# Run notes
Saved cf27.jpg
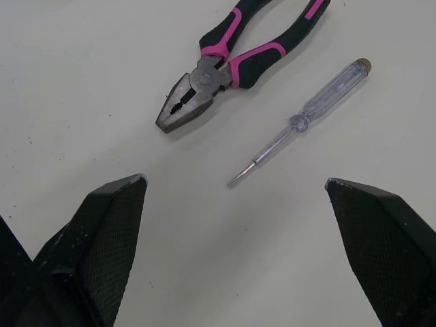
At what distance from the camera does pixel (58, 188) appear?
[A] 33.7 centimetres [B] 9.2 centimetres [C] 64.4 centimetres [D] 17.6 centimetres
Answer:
[D]
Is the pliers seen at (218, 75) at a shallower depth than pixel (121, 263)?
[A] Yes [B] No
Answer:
[B]
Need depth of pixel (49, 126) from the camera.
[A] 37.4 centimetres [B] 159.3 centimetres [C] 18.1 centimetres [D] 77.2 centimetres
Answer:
[C]
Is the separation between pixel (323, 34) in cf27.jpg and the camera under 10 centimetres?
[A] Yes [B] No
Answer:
[B]
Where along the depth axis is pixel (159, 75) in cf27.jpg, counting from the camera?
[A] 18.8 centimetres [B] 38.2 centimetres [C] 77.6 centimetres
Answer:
[A]
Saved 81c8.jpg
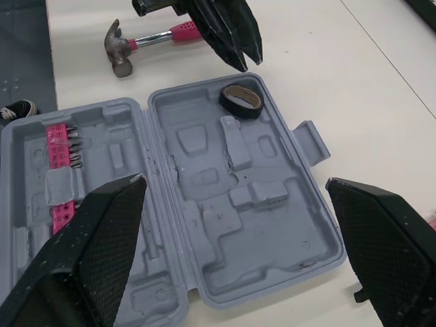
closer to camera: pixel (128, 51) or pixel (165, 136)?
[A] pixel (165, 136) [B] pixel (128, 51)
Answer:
[A]
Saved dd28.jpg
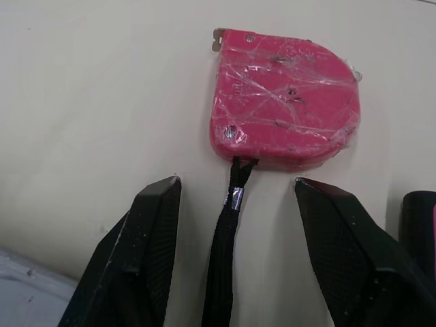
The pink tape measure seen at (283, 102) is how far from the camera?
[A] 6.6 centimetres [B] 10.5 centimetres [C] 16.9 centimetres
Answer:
[B]
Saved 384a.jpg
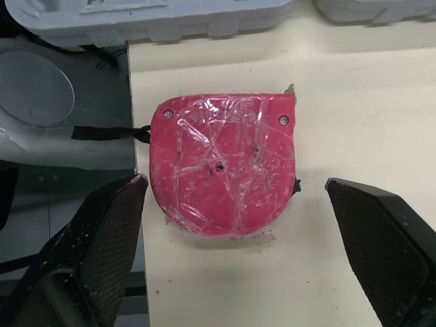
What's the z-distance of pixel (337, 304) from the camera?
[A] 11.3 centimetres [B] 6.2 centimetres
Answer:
[A]
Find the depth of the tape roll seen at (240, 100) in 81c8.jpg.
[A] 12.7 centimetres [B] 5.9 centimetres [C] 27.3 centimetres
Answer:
[C]
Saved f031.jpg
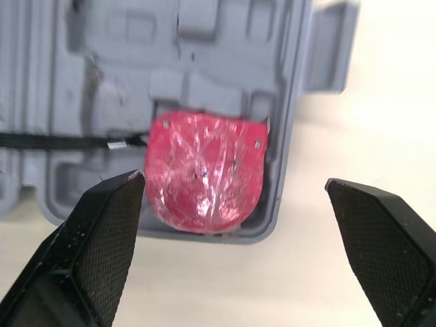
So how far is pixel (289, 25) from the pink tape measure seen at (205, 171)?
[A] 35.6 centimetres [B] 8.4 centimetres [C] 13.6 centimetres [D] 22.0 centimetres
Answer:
[B]
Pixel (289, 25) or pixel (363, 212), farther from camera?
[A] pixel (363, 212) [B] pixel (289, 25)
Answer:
[B]
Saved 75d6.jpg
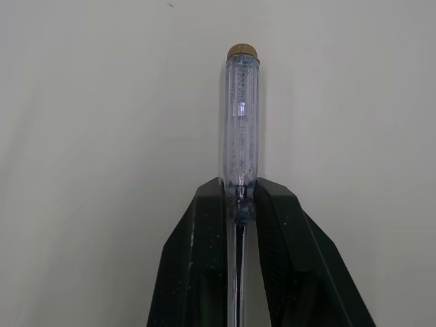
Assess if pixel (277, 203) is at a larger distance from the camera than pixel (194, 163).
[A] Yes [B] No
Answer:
[B]
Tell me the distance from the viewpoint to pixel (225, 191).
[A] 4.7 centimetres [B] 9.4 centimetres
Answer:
[B]
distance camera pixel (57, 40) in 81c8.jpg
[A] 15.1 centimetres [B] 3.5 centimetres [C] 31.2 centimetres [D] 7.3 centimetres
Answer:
[C]
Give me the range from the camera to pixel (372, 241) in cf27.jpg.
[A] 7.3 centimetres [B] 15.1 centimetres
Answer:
[A]
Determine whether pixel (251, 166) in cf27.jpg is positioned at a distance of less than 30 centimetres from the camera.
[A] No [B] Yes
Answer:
[B]
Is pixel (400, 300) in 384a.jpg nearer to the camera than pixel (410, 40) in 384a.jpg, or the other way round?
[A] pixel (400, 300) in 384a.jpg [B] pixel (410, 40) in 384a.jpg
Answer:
[A]
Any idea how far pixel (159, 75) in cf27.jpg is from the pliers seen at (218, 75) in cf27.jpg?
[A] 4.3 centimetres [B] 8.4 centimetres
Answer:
[A]
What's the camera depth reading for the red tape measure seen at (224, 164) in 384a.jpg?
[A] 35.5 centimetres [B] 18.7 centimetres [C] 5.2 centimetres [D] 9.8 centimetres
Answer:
[D]
